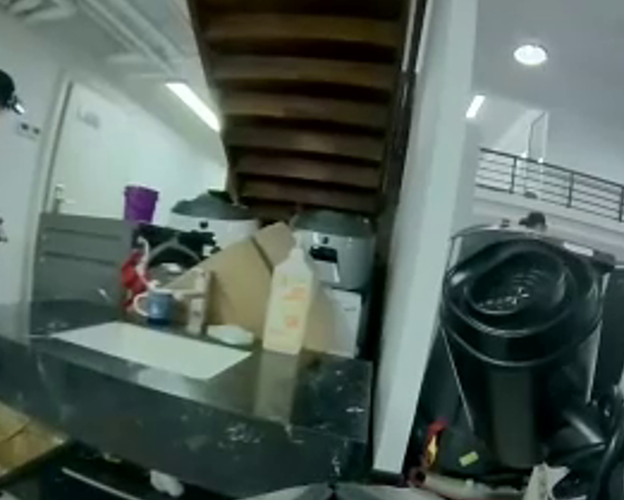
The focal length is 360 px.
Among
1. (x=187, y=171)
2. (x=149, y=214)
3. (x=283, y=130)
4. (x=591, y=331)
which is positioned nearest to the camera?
(x=591, y=331)

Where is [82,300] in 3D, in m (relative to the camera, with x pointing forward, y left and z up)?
(1.147, 0.805, -0.156)

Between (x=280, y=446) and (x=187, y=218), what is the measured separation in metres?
1.73

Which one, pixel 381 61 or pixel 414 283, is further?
pixel 381 61

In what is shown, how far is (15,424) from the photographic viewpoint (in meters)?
0.88

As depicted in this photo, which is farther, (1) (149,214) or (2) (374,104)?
(2) (374,104)

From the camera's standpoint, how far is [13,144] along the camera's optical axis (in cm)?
225.8

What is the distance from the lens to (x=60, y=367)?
55.5 centimetres

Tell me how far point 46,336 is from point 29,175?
2.52 meters

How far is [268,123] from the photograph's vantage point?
8.908 feet

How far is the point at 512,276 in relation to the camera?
14.5 centimetres

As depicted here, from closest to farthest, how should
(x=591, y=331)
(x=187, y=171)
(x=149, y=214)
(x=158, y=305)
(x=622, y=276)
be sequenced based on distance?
(x=591, y=331) → (x=158, y=305) → (x=622, y=276) → (x=149, y=214) → (x=187, y=171)

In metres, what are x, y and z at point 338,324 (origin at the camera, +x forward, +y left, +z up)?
(1.576, -0.116, -0.329)

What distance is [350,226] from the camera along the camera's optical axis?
207.2cm

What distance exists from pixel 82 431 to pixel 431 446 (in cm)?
114.4

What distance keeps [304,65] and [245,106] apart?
535 mm

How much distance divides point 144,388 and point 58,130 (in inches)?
120.78

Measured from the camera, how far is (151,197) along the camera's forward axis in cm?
160.9

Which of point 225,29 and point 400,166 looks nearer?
point 225,29

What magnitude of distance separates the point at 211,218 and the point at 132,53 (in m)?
2.11

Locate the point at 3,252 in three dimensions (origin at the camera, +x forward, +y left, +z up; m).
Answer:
(2.239, 2.267, 0.052)

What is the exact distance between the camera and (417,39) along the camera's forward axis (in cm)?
217.3

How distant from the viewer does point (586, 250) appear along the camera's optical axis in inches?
41.75
